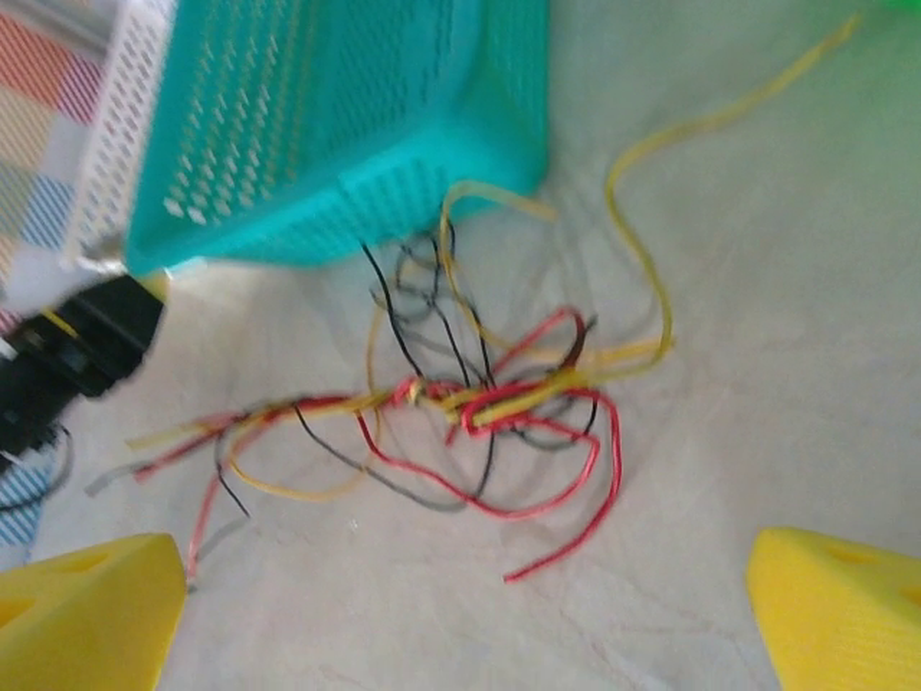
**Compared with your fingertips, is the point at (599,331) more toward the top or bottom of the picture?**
The point at (599,331) is closer to the top edge than the fingertips.

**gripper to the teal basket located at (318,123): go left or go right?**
Horizontally, the teal basket located at (318,123) is offset from the gripper to the left.

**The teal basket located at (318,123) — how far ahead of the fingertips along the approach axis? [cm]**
The along-axis distance from the fingertips to the teal basket located at (318,123) works out to 37.5 cm.

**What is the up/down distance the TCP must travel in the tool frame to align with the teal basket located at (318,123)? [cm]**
In the gripper's frame, the teal basket located at (318,123) sits relative to its pointing line, up or down, at 3.8 cm up.

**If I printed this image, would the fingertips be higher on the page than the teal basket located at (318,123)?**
No.

